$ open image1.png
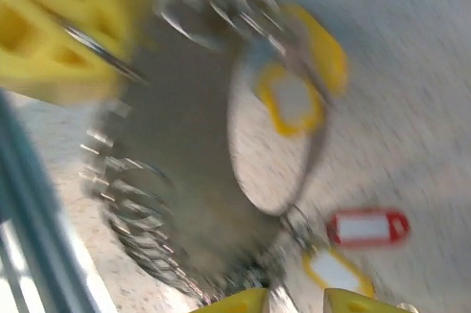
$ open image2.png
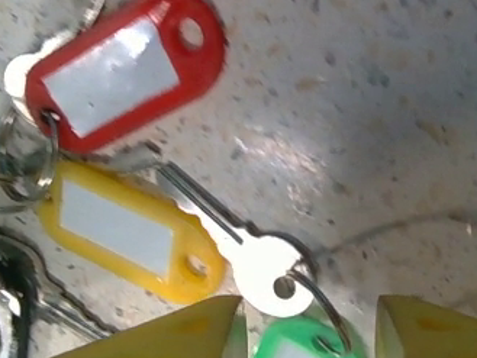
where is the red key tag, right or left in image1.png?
right

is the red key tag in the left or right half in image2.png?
left

